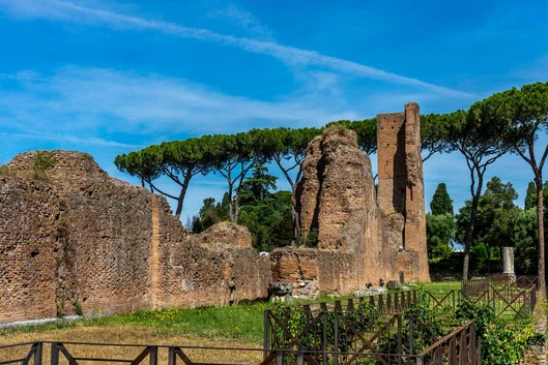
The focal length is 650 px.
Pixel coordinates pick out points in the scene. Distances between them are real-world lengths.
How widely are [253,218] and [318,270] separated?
2199cm

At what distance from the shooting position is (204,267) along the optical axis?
1705 cm

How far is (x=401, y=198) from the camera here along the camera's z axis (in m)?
42.9

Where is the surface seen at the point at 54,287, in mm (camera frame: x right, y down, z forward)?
(-4102, 1973, 12183)

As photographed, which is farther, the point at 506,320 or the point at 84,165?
the point at 84,165

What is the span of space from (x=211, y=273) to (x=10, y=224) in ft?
22.7

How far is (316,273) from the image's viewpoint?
20221 mm

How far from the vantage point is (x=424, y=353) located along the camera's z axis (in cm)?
448

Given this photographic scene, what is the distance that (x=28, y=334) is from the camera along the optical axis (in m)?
9.85

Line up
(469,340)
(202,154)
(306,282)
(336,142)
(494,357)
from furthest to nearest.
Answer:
(202,154), (336,142), (306,282), (494,357), (469,340)

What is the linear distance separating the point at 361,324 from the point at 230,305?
939cm

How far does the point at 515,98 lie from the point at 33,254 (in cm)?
2239

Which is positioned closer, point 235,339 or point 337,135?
point 235,339

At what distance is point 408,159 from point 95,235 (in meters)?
29.1

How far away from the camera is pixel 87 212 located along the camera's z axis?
524 inches

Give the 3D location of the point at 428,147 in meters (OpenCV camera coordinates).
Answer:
(9.89, -2.26, 41.75)

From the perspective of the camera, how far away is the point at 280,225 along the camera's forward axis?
1546 inches

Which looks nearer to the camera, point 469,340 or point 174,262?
point 469,340

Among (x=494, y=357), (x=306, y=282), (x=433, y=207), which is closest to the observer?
(x=494, y=357)

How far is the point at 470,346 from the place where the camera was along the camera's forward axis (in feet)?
21.2

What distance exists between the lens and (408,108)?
40.7 m

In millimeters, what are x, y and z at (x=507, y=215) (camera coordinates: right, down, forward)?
(16272, 2313, 45565)

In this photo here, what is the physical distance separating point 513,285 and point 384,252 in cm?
1264
